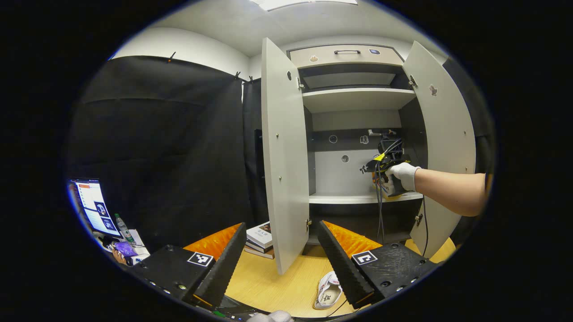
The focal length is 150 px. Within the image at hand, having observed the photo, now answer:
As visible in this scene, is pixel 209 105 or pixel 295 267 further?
pixel 209 105

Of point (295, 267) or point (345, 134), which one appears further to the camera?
point (345, 134)

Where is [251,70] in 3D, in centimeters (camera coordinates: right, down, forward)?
(-42.5, -128.9, 137.3)

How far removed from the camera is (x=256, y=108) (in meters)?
1.16

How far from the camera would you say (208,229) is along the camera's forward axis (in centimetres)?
79.9

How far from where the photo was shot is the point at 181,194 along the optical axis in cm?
69.4

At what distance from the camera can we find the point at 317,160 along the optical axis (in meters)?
0.76

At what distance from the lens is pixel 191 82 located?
76.9cm

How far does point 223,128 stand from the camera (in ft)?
3.34

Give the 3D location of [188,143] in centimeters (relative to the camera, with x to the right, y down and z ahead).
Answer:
(-64.8, -14.8, 78.2)

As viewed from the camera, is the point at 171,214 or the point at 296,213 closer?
the point at 296,213

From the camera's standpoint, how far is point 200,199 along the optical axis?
0.80 metres

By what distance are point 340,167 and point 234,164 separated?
780 mm

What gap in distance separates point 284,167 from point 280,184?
0.158 feet

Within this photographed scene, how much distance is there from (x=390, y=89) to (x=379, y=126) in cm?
25.9

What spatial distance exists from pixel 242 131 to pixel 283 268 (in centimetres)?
114.8

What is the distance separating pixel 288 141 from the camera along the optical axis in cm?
35.1
